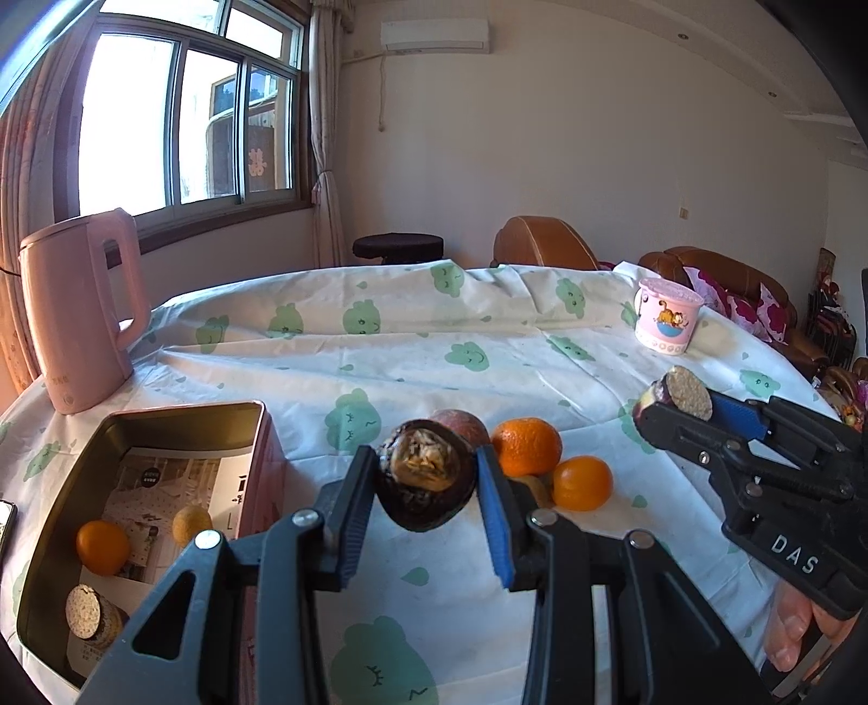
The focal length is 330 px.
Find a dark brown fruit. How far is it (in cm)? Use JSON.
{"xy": [426, 478], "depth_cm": 10.2}
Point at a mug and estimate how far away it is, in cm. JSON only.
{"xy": [667, 307], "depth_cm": 33.7}
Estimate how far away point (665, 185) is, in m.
1.810
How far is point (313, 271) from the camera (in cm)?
40.5
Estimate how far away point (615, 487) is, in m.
0.188
